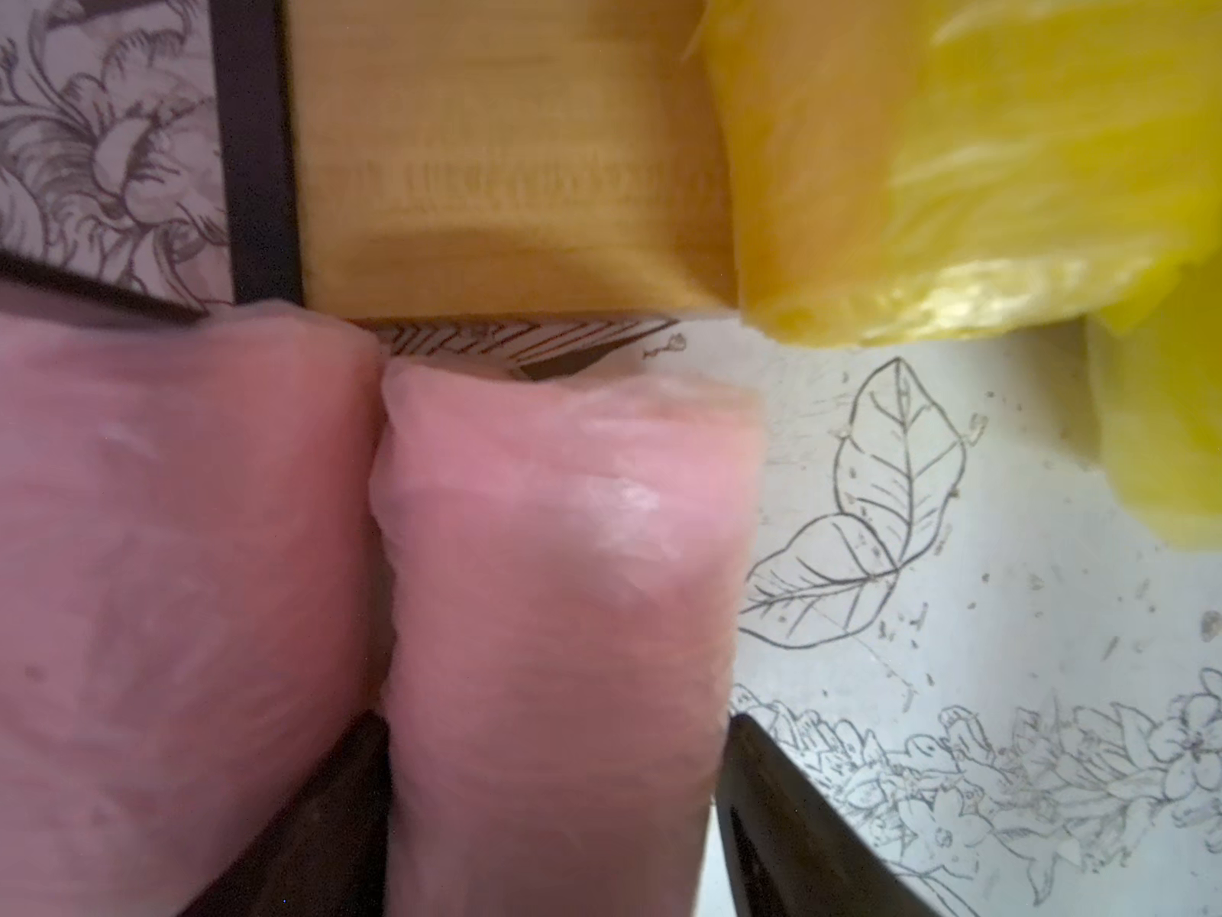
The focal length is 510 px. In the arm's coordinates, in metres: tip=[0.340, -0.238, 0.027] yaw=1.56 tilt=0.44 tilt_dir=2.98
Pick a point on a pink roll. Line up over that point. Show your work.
Pink roll: at (156, 788)
Spot straight below the gripper: (563, 740)
Gap right in the picture ~ -0.052 m
Gap up in the picture ~ 0.011 m (measured in the arm's xy plane; from this camera angle, the point appears below the landing spot)
Picture right, in the arm's axes = (cos(yaw), sin(yaw)) = (cos(1.56), sin(1.56)) = (0.011, 1.000)
Picture up, in the arm's axes = (-sin(yaw), cos(yaw)) = (-1.000, 0.011)
Move = gap right * picture right + gap up * picture up = -0.052 * (0.011, 1.000) + 0.011 * (-1.000, 0.011) = (-0.012, -0.052) m
Goal = tip + move = (0.340, -0.238) + (-0.012, -0.052) = (0.328, -0.290) m
Distance to move = sqrt((-0.012)**2 + (-0.052)**2) = 0.053 m
Lined up to begin with (within 0.02 m)? 0.053 >= 0.02, so no
